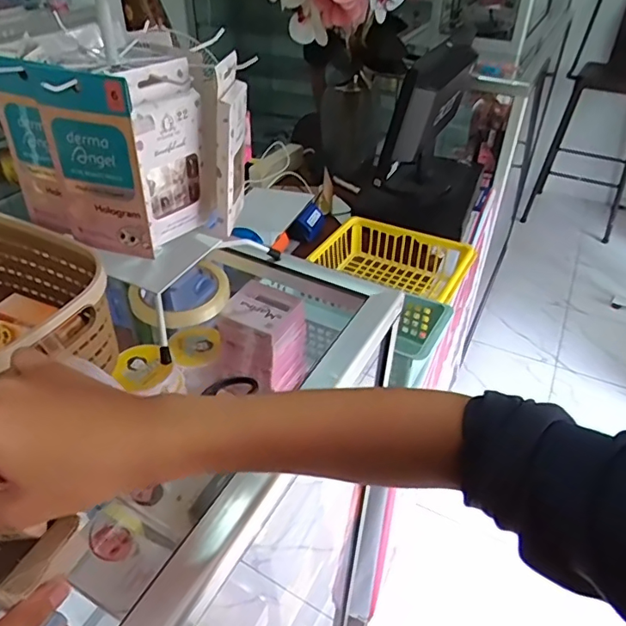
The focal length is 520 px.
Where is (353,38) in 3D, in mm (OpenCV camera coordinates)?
(84, -564, 1075)

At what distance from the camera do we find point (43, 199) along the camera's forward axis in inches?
17.91

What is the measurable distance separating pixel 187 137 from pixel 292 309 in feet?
0.809

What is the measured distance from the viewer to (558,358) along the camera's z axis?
76.04 inches

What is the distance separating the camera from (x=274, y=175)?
1.222 m

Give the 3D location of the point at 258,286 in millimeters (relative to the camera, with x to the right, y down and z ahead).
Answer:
(-65, -31, 628)

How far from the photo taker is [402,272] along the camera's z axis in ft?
3.259

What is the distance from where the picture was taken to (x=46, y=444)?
0.844 feet

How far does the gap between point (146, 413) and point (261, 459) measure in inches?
2.68

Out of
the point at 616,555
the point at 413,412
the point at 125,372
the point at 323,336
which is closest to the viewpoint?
the point at 616,555

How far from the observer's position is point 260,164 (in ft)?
4.040

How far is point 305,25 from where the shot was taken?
1.097 meters

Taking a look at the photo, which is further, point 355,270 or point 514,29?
point 514,29

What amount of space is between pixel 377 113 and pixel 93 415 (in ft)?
3.770

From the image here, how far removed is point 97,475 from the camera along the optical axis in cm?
26.3

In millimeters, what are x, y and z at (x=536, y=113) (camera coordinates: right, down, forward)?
(919, -820, 2159)

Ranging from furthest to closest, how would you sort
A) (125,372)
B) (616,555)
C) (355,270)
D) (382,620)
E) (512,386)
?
1. (512,386)
2. (382,620)
3. (355,270)
4. (125,372)
5. (616,555)

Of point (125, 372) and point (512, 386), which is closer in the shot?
point (125, 372)

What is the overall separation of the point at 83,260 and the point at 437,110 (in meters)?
0.757

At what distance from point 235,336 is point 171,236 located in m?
0.179

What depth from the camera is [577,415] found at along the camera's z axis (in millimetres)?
1885

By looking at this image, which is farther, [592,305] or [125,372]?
[592,305]
